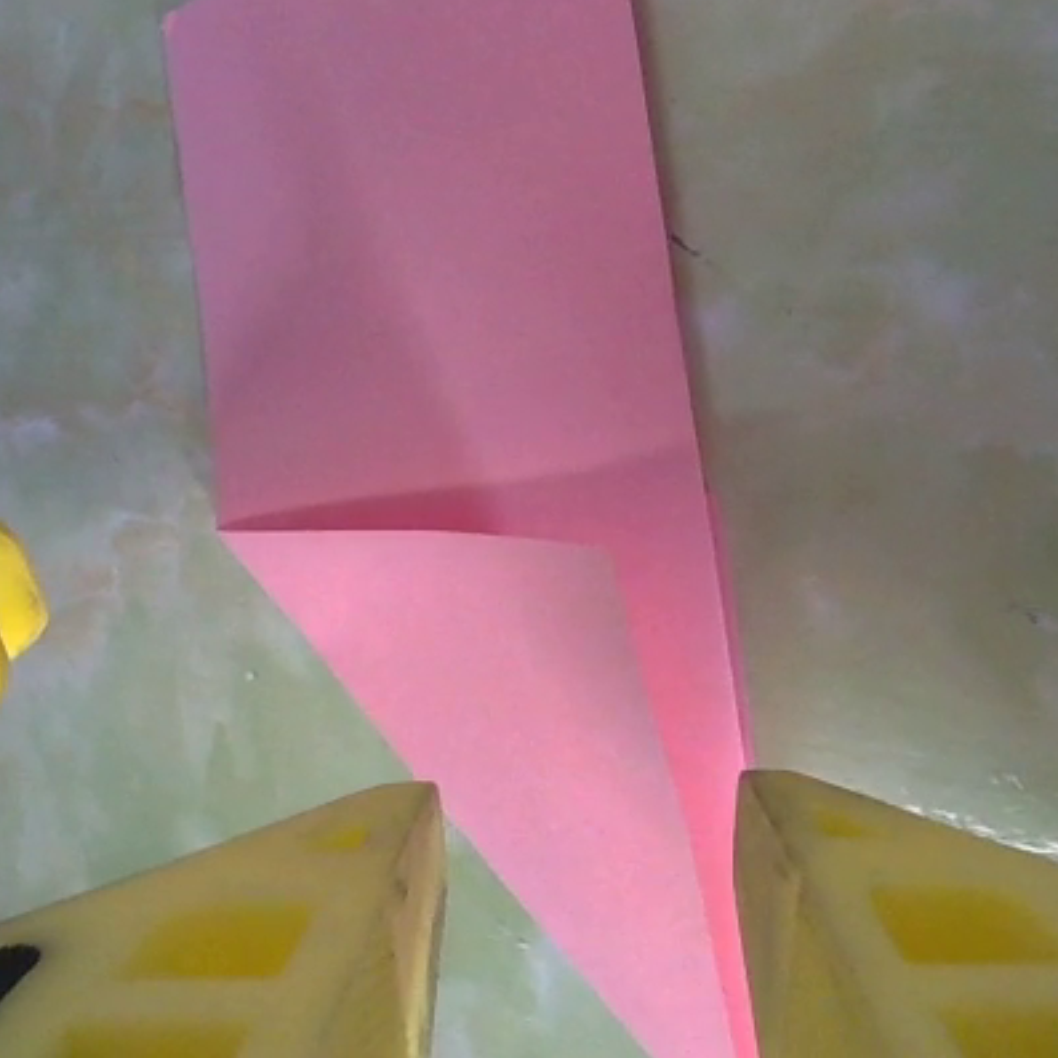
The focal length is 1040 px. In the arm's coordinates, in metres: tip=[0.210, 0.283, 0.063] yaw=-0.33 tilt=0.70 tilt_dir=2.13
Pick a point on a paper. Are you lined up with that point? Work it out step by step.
Paper: at (459, 475)
Where the gripper would land if it went straight down: (801, 689)
Gap right in the image ~ -0.054 m
Gap up in the image ~ 0.028 m
Image right, in the arm's axes = (cos(yaw), sin(yaw)) = (cos(-0.33), sin(-0.33)) = (0.946, -0.324)
Image up, in the arm's axes = (-sin(yaw), cos(yaw)) = (0.324, 0.946)
Move = gap right * image right + gap up * image up = -0.054 * (0.946, -0.324) + 0.028 * (0.324, 0.946) = (-0.042, 0.044) m
Goal = tip + move = (0.210, 0.283) + (-0.042, 0.044) = (0.168, 0.327) m
Distance to move = sqrt((-0.042)**2 + 0.044**2) = 0.061 m
Lined up (within 0.02 m)? 0.061 >= 0.02, so no
